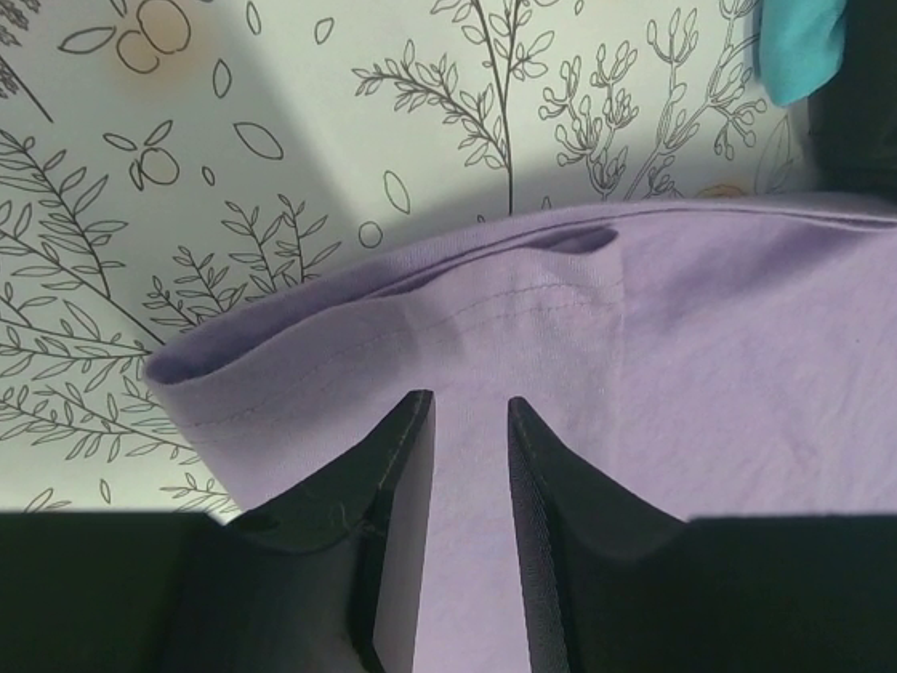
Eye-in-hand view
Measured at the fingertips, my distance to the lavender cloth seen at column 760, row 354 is 157 mm.
